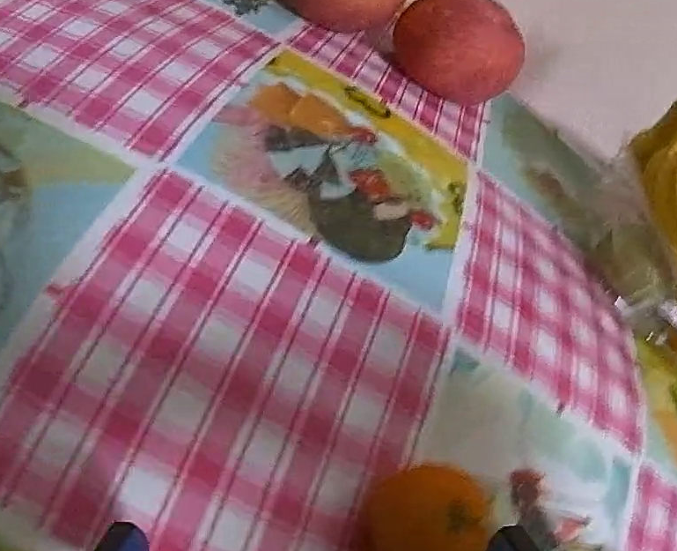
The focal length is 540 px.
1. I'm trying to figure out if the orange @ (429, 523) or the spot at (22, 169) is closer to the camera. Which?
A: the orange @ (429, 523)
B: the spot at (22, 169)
A
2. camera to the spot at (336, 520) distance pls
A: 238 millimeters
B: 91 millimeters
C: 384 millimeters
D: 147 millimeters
D
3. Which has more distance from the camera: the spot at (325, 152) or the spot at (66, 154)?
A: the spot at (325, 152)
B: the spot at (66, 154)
A
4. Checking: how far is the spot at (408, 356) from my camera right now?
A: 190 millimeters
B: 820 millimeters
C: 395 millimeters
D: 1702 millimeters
A
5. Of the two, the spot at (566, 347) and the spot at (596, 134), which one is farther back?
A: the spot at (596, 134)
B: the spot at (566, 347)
A
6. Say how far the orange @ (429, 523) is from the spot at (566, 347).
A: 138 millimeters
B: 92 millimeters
A
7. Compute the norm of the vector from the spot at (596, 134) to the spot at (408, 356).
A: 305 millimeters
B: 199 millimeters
A
